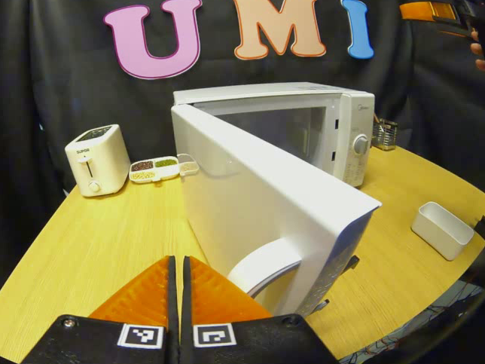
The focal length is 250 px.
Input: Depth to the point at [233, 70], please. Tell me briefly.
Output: About 67.2 cm from the camera.
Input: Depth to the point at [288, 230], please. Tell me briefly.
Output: About 12.9 cm from the camera.
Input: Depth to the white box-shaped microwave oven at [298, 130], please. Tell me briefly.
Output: About 57.6 cm from the camera.
